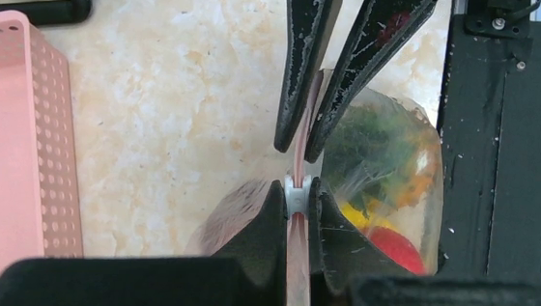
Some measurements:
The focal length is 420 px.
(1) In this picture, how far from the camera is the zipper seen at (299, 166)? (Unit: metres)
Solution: 0.140 m
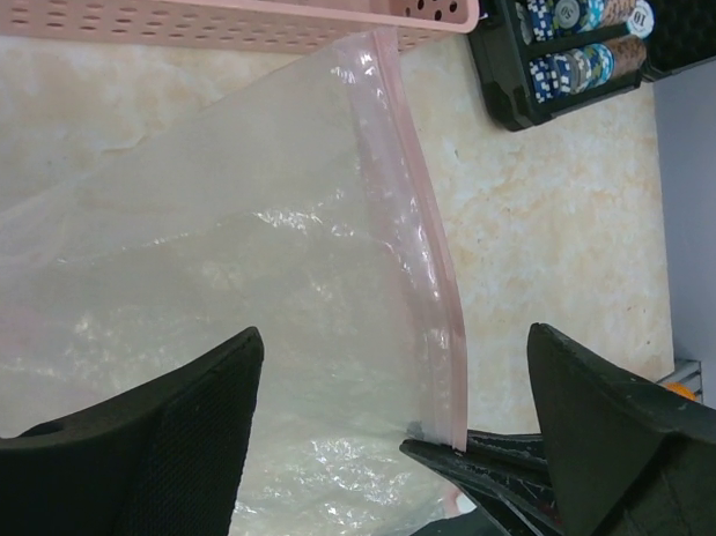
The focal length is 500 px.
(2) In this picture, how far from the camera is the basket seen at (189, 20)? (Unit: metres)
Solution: 0.276 m
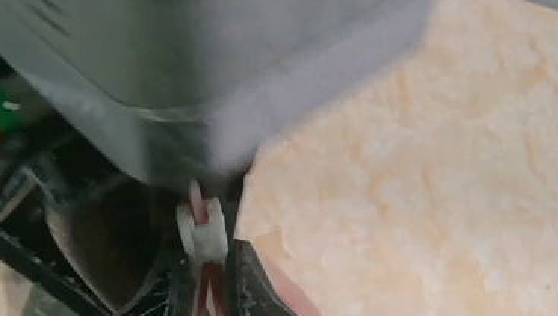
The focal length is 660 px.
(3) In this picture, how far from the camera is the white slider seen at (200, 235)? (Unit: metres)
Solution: 0.133 m
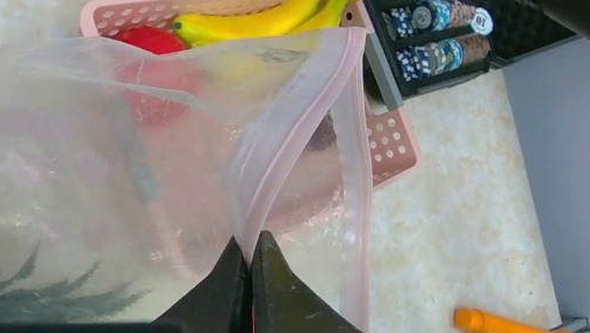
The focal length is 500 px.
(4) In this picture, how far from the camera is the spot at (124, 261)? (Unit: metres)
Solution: 0.318 m
